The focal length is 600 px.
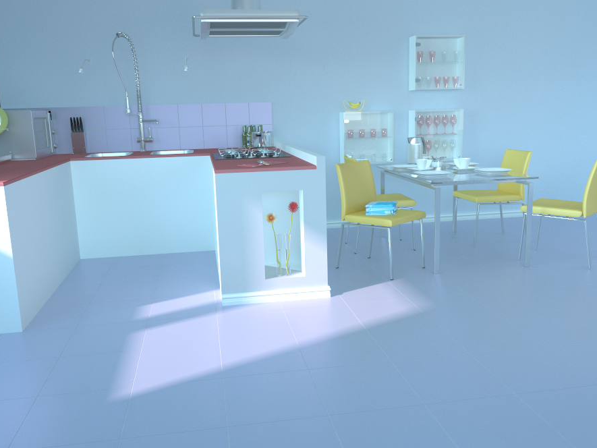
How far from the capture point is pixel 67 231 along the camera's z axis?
4143mm

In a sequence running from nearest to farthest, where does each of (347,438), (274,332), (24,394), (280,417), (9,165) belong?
(347,438) < (280,417) < (24,394) < (274,332) < (9,165)

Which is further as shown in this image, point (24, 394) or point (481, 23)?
point (481, 23)

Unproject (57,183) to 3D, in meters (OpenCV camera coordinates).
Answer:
(-1.58, -0.27, 3.94)

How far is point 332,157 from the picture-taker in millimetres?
5283

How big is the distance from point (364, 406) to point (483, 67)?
4.08 m

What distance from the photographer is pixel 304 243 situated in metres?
3.34

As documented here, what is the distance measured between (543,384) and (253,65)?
363 centimetres

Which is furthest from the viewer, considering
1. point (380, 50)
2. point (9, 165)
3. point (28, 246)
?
point (380, 50)

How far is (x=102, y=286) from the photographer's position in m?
3.76

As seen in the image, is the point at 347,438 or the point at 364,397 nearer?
the point at 347,438

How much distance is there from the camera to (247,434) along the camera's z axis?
1.98 meters

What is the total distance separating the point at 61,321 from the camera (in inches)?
124

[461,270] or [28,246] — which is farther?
[461,270]

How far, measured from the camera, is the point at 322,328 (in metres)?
2.93

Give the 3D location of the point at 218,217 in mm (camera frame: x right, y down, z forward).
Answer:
(-432, -34, 3231)

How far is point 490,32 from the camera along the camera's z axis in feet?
17.4

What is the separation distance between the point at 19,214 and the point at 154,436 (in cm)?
164

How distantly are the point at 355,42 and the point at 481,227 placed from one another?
6.34 ft

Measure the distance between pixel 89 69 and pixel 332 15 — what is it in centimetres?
204

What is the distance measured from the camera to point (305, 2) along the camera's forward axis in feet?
16.4

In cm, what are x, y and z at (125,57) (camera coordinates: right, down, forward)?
(-139, -134, 486)

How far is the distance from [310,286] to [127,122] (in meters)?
2.45
